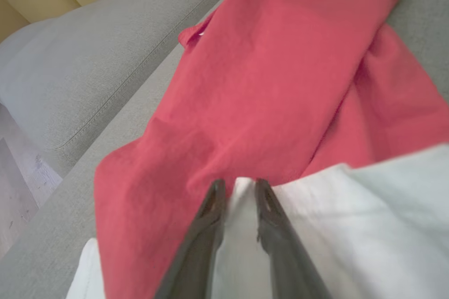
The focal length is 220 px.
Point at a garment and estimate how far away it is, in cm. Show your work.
Position in the image: (301, 94)
Opposite edges: (95, 206), (397, 37)
Size in pixels = √((397 − 95)² + (206 − 37)²) = 346 px
Real size ≈ 17.2 cm
Depth = focal length × real size ÷ size in pixels = 220 × 17.2 ÷ 346 = 10.9 cm
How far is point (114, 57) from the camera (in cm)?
39.8
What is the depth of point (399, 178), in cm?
8.5
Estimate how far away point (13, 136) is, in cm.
141.1
